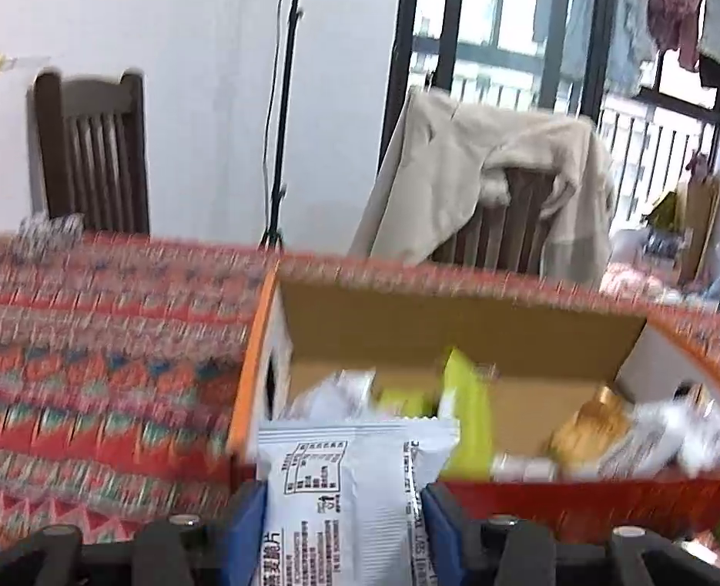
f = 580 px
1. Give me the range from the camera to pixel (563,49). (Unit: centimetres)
198.8 cm
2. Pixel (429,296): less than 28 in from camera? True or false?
true
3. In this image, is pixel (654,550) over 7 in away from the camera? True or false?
false
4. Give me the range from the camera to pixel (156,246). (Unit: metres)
0.692 m
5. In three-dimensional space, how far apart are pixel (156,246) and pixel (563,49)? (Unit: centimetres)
187.8 cm
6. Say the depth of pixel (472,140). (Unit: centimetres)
121.5 cm
